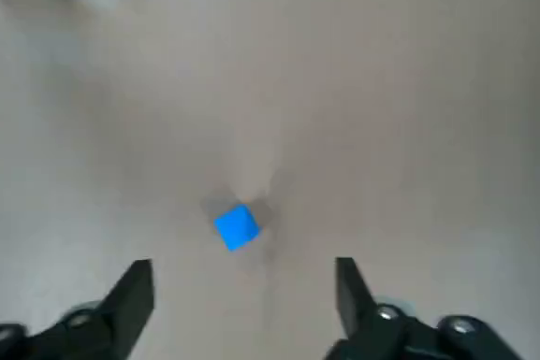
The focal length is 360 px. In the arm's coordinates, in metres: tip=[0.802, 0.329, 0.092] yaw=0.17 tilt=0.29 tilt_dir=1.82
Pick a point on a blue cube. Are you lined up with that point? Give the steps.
Blue cube: pixel (237, 225)
Where the gripper would land: (257, 244)
Offset right in the picture ≈ -0.012 m
Offset up in the picture ≈ 0.012 m
Picture right, in the arm's axes = (cos(yaw), sin(yaw)) = (cos(0.17), sin(0.17)) = (0.986, 0.169)
Picture up, in the arm's axes = (-sin(yaw), cos(yaw)) = (-0.169, 0.986)
Move = offset right · picture right + offset up · picture up = -0.012 · (0.986, 0.169) + 0.012 · (-0.169, 0.986) = (-0.014, 0.010) m
Target = tip + move = (0.802, 0.329) + (-0.014, 0.010) = (0.788, 0.339) m
Distance to move = √((-0.014)² + 0.010²) = 0.017 m
Lined up (within 0.02 m)? 0.017 < 0.02, so yes
